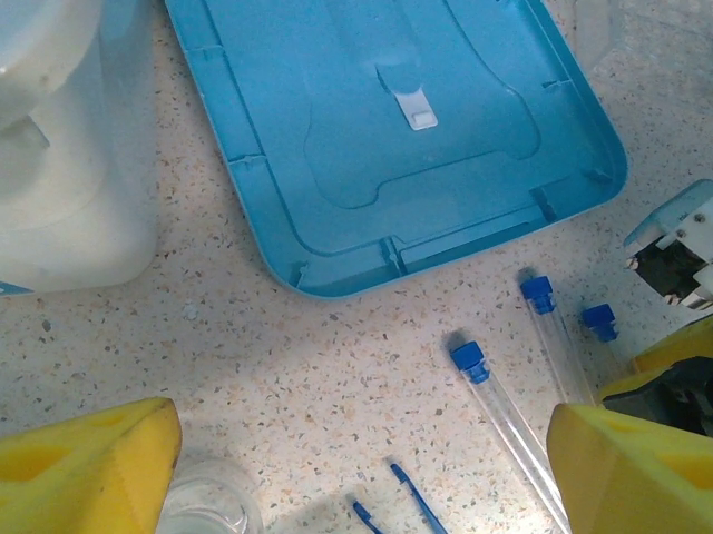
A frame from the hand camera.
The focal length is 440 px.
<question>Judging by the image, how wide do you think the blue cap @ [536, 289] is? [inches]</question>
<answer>0.6 inches.</answer>
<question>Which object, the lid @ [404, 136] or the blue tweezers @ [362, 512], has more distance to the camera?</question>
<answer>The lid.</answer>
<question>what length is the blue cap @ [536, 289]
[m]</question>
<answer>0.021 meters.</answer>
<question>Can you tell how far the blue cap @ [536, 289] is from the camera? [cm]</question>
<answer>24.8 centimeters.</answer>
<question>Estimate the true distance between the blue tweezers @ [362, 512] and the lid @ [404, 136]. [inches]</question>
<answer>8.1 inches.</answer>
